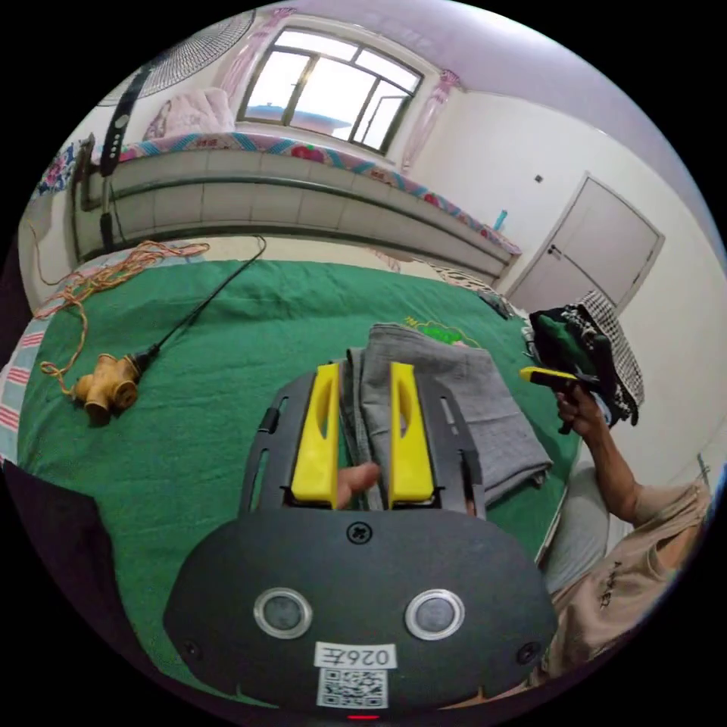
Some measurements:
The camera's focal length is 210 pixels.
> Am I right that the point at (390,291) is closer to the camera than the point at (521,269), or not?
Yes.
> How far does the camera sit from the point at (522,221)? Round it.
84 inches.
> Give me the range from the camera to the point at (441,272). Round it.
42 inches.
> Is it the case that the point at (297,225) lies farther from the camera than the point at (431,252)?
No.
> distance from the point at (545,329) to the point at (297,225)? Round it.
56 inches.
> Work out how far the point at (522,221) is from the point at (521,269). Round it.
30 inches.
